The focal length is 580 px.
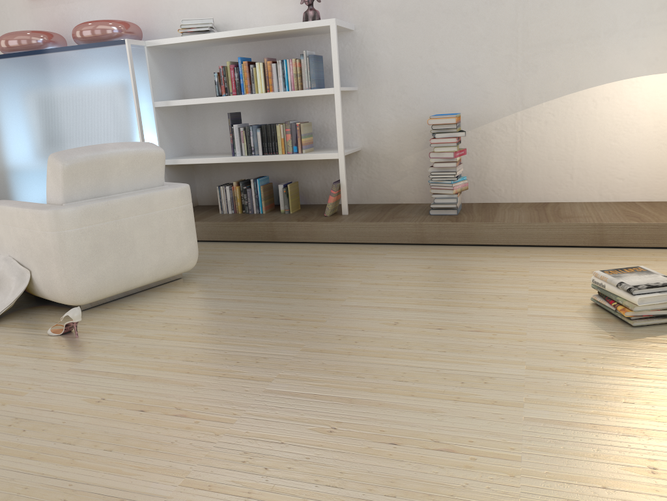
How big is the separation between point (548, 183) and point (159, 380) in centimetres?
321

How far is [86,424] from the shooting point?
6.42 ft

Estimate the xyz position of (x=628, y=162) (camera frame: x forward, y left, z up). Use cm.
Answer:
(408, -208, 62)

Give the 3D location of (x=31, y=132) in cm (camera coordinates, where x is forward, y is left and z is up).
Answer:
(485, 254, 99)

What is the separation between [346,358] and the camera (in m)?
2.32

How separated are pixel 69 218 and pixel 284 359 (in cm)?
139

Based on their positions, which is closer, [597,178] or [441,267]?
[441,267]

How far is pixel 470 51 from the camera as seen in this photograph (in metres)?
4.22

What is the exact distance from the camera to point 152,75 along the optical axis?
15.2ft

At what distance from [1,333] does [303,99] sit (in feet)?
9.35

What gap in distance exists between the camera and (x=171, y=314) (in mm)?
2973

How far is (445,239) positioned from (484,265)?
53cm

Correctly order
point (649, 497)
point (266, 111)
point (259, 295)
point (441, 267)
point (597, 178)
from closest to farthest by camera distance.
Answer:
1. point (649, 497)
2. point (259, 295)
3. point (441, 267)
4. point (597, 178)
5. point (266, 111)

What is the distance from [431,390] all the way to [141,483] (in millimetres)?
982

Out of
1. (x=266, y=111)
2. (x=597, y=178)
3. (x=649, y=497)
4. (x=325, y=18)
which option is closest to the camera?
(x=649, y=497)

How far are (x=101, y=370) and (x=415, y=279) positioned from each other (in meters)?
1.70

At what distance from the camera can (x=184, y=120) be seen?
5.07 meters

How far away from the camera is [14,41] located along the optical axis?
4.78 meters

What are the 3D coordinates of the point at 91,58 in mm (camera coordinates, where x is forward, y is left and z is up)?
(4482, 1878, 1488)

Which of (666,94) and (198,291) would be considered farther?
(666,94)

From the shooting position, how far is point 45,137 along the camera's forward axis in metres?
4.82

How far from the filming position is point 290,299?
3.06 metres

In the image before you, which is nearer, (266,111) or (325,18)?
(325,18)
